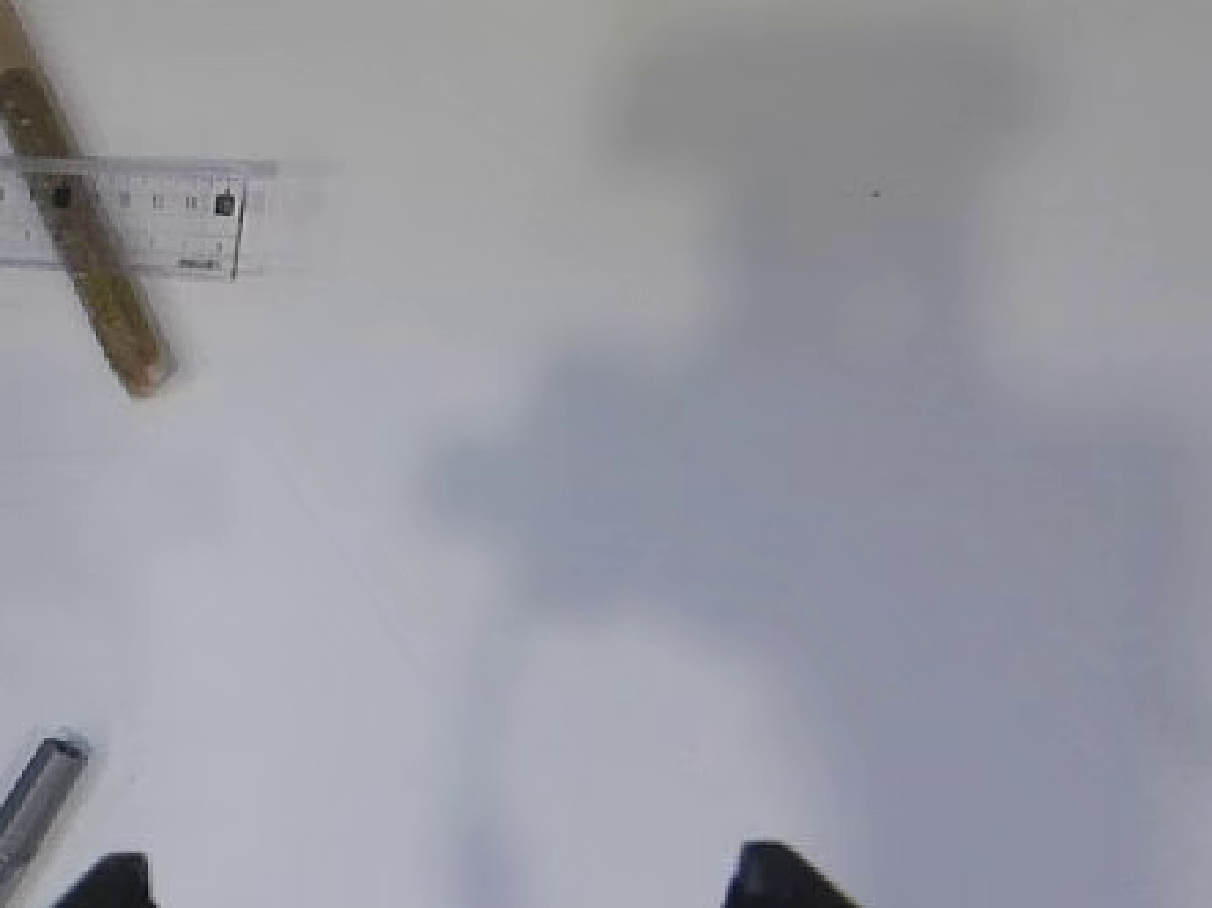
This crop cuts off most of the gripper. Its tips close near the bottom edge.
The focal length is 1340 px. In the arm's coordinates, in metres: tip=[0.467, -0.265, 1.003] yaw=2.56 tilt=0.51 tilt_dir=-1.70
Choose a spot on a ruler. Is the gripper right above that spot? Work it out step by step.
Ruler: at (184, 217)
Going straight down, the gripper lands at: (619, 727)
Error right in the picture ≈ -0.115 m
Error up in the picture ≈ 0.135 m
Picture right, in the arm's axes = (cos(yaw), sin(yaw)) = (cos(2.56), sin(2.56)) = (-0.836, 0.549)
Picture up, in the arm's axes = (-sin(yaw), cos(yaw)) = (-0.549, -0.836)
Move = error right · picture right + error up · picture up = -0.115 · (-0.836, 0.549) + 0.135 · (-0.549, -0.836) = (0.022, -0.176) m
Target = tip + move = (0.467, -0.265) + (0.022, -0.176) = (0.489, -0.441) m
Length of the move = √(0.022² + (-0.176)²) = 0.177 m
Lined up (within 0.02 m)? 0.177 ≥ 0.02, so no
